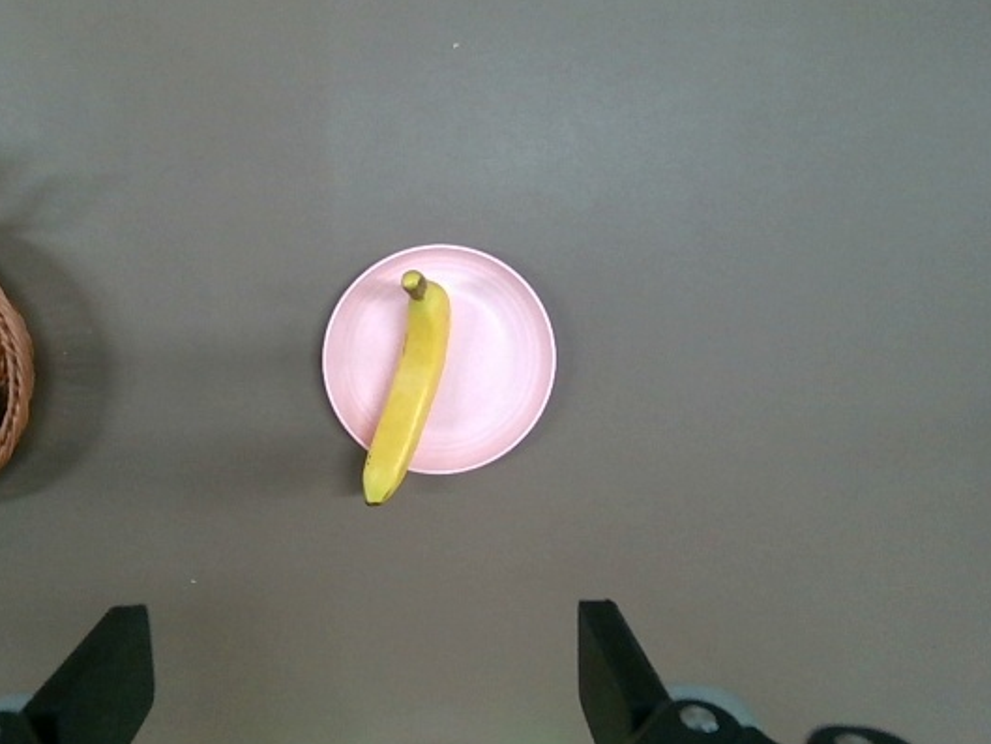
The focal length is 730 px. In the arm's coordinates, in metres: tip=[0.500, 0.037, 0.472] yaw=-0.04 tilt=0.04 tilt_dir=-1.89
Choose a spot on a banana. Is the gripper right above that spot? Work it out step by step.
Banana: at (422, 358)
Where the gripper would land: (400, 337)
Offset right in the image ≈ 0.018 m
Offset up in the image ≈ -0.012 m
Image right, in the arm's axes = (cos(yaw), sin(yaw)) = (cos(-0.04), sin(-0.04)) = (0.999, -0.040)
Image up, in the arm's axes = (-sin(yaw), cos(yaw)) = (0.040, 0.999)
Move = offset right × image right + offset up × image up = 0.018 × (0.999, -0.040) + (-0.012) × (0.040, 0.999) = (0.018, -0.013) m
Target = tip + move = (0.500, 0.037) + (0.018, -0.013) = (0.518, 0.024) m
Length of the move = √(0.018² + (-0.013)²) = 0.022 m
Lined up (within 0.02 m)? 0.022 ≥ 0.02, so no
